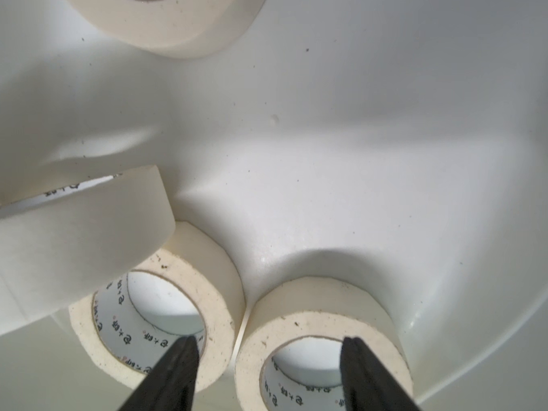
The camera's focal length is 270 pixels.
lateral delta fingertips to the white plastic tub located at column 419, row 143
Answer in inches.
Right by 3.5 inches.
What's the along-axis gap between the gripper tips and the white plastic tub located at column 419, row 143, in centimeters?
10.1 centimeters.
